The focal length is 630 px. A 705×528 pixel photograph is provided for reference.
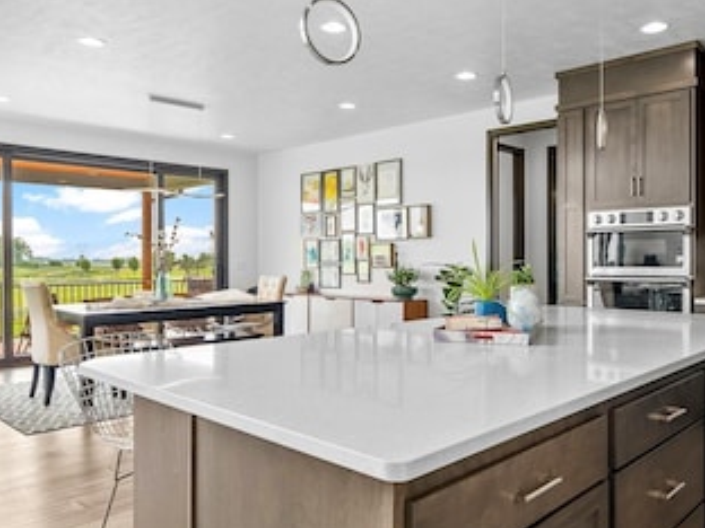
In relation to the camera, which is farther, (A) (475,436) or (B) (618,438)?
(B) (618,438)

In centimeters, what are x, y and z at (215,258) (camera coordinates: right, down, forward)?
(-185, -6, 876)

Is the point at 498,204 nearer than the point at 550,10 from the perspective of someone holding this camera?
No

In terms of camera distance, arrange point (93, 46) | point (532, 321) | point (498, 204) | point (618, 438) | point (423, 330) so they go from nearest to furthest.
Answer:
point (618, 438)
point (532, 321)
point (423, 330)
point (93, 46)
point (498, 204)

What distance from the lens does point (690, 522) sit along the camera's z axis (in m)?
1.84

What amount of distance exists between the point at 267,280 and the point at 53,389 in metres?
2.71

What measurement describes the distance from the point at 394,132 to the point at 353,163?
2.41ft

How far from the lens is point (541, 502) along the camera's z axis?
1.18 metres

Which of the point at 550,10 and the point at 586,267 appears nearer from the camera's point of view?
the point at 550,10

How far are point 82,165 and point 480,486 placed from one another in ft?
24.4

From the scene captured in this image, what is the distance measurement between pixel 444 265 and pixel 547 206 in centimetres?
132

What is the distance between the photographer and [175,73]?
5.14 meters

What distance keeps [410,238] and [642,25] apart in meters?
3.49

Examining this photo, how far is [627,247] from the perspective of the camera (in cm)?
454

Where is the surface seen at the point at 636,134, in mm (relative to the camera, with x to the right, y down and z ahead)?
(2096, -951, 4510)

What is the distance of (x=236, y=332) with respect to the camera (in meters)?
6.06

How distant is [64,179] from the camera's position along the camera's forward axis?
747 centimetres

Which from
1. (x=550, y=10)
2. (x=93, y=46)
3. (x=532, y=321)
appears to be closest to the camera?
(x=532, y=321)

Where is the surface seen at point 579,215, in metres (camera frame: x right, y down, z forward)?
(1.81, -0.38, 4.87)

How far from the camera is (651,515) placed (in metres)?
1.59

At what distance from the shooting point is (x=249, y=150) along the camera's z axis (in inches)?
343

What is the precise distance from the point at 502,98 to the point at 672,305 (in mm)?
2583

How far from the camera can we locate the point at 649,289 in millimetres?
4465
